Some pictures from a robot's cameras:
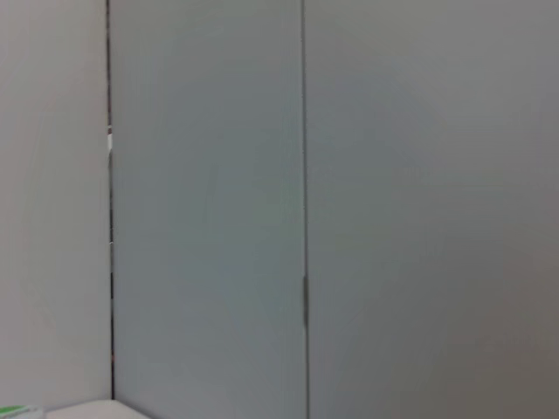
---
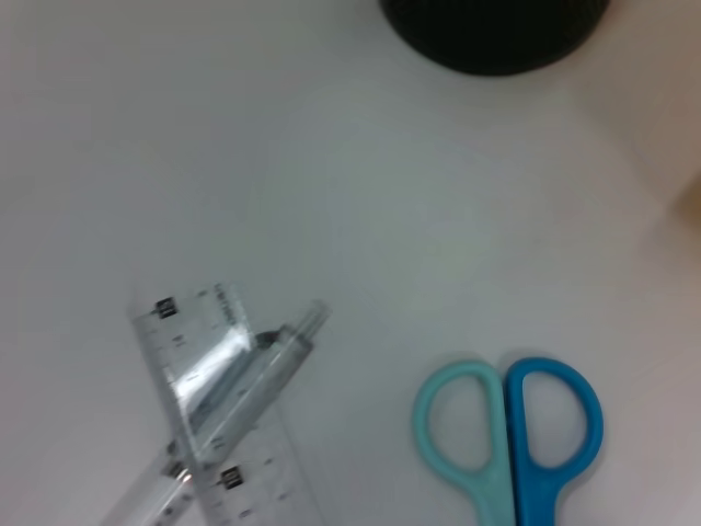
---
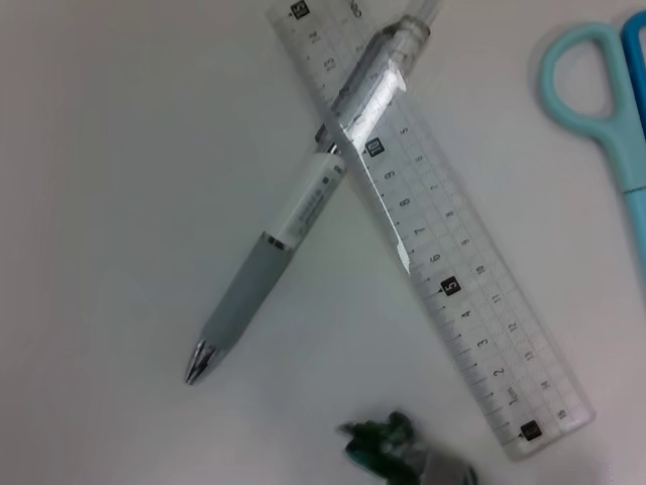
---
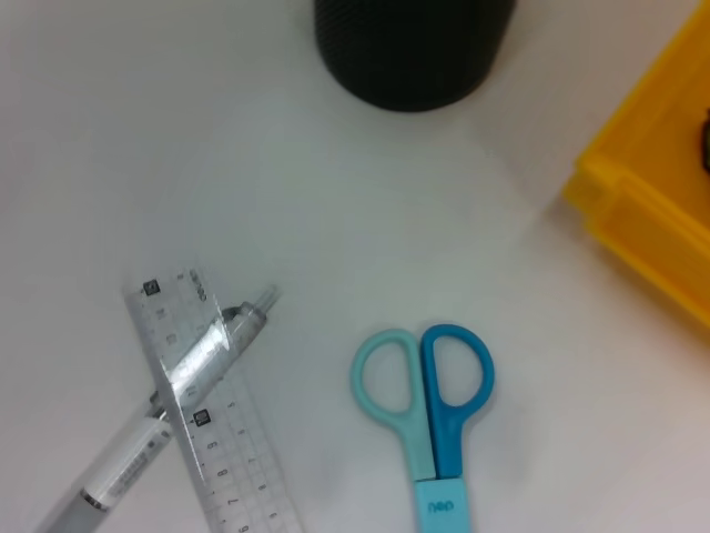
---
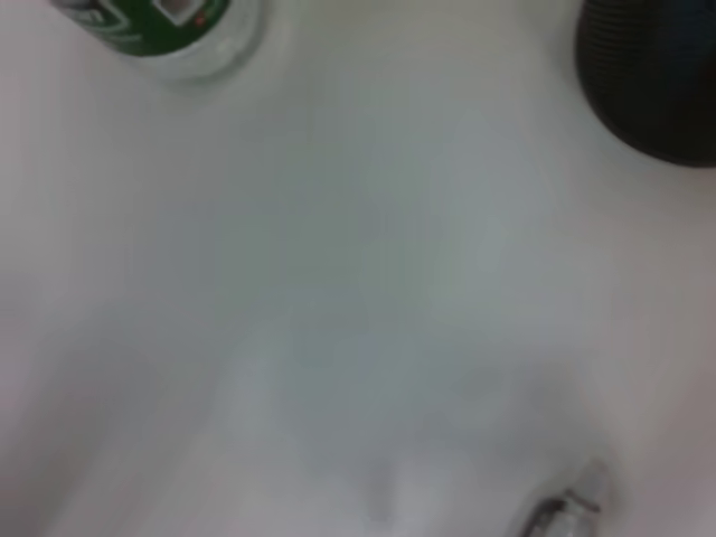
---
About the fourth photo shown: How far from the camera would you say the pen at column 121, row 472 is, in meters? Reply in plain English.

It's about 0.231 m away.

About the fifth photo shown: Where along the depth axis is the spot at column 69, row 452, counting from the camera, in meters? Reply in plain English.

I'd say 0.238 m.

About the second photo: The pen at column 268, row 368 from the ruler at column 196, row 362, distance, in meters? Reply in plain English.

It comes to 0.021 m.

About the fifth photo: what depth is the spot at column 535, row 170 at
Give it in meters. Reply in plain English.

Its depth is about 0.221 m.

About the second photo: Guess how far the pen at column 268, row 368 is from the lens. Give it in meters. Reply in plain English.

Around 0.191 m.

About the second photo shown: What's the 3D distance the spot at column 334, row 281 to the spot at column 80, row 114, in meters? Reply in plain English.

Somewhere around 0.098 m.

